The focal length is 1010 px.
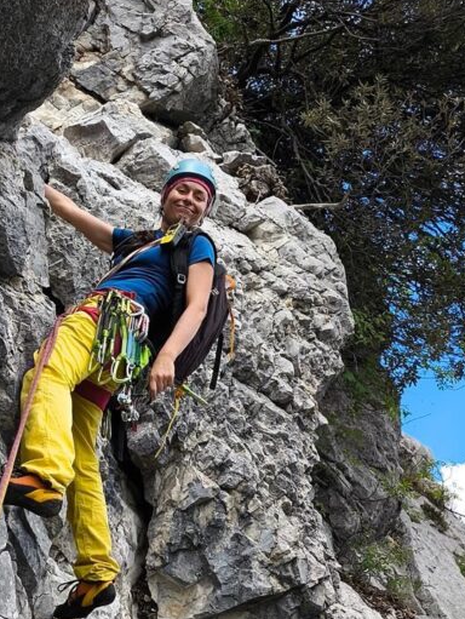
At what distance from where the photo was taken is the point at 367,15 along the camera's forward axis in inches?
464

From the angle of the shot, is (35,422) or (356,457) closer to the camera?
(35,422)

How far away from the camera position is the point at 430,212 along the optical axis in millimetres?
11945

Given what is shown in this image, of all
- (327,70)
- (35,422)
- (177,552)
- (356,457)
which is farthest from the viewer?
(327,70)

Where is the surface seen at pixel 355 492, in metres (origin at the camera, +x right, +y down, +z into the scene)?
(1.16, 1.72, 9.68)

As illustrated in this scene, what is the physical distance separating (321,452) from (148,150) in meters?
3.43

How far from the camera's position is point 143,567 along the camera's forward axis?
665cm

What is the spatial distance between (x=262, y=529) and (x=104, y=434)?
4.33 ft

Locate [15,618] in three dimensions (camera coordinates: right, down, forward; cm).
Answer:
(-105, 148, 500)

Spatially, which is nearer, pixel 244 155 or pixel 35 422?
pixel 35 422

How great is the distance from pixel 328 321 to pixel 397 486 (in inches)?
106

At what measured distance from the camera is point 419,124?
37.6ft

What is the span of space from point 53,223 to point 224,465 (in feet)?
6.62

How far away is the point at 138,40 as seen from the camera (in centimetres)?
912

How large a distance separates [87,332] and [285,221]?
358cm

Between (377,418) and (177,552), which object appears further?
(377,418)

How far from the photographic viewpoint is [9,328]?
18.0ft

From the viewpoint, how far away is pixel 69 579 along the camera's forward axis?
18.7 ft

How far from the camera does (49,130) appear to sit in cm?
720

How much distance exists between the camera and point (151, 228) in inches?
280

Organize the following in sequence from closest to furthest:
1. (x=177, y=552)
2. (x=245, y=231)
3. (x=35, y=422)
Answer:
(x=35, y=422), (x=177, y=552), (x=245, y=231)

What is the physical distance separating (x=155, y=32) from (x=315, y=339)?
3.29 m

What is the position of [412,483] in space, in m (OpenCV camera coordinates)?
(2.18, 2.11, 12.41)
